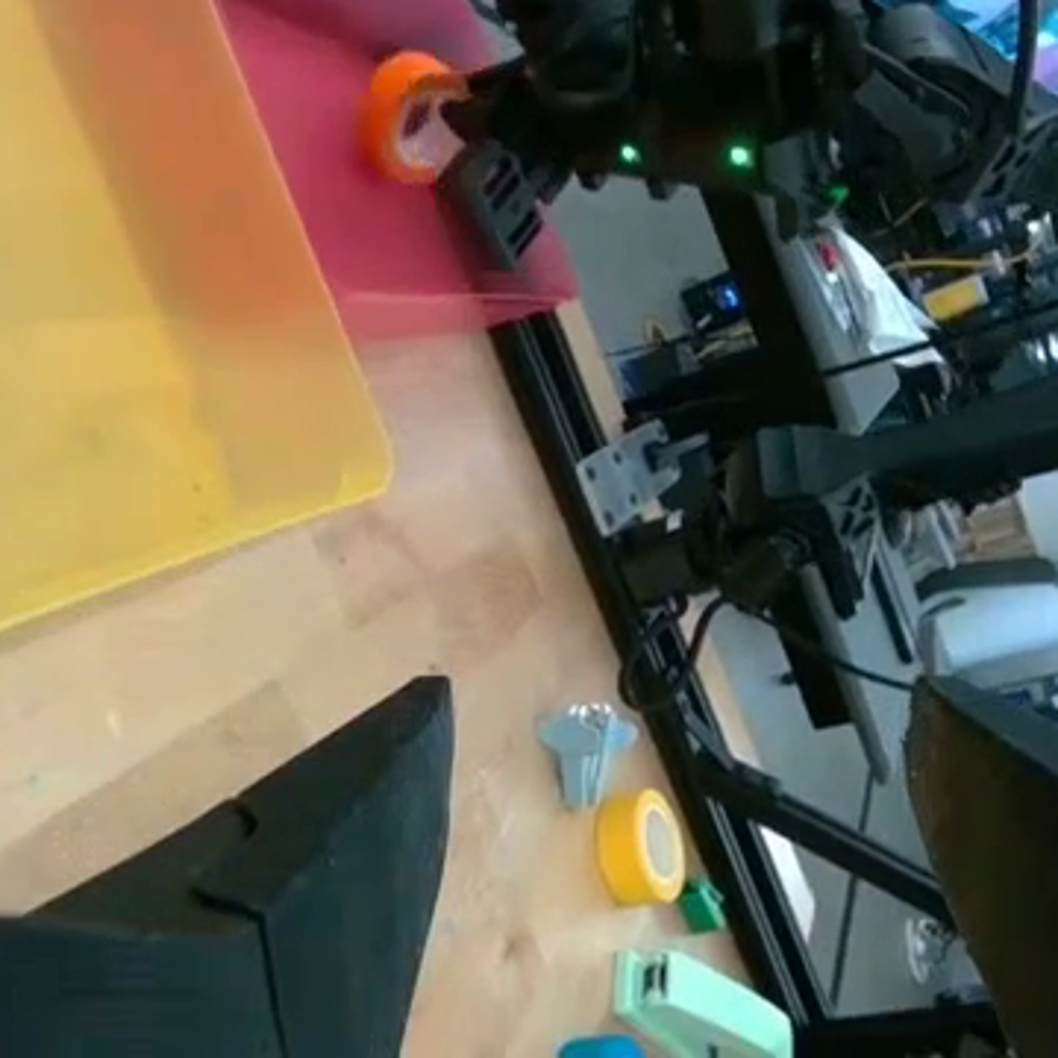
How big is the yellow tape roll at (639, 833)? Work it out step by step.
Physical size ≈ 5.9 cm
Edges: (640, 792), (640, 903)
Apparent size = 903 - 792 = 111 px
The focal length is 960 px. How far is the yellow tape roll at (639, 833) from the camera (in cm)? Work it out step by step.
Depth = focal length · physical size / apparent size = 960 · 5.9 / 111 = 51.0 cm
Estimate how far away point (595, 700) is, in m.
0.570
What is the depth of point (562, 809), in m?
0.499
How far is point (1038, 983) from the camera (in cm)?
8.0
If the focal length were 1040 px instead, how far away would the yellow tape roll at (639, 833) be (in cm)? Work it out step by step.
Depth = focal length · physical size / apparent size = 1040 · 5.9 / 111 = 55.3 cm
